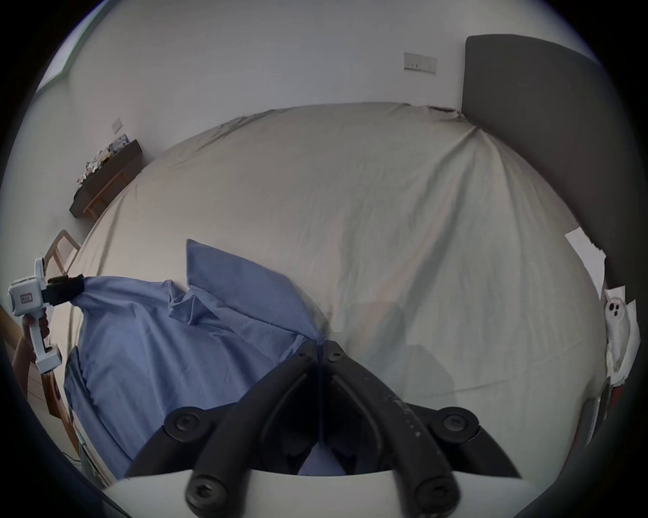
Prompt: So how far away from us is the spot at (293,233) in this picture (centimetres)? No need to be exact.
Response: ~23 centimetres

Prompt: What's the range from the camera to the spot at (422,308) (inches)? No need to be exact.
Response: ~6 inches

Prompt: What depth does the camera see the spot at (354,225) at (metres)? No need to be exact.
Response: ~0.23 metres

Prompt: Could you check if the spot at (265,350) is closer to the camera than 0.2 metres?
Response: Yes

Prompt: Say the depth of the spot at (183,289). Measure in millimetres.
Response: ~202 millimetres

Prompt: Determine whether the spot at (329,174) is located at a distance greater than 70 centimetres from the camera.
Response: No

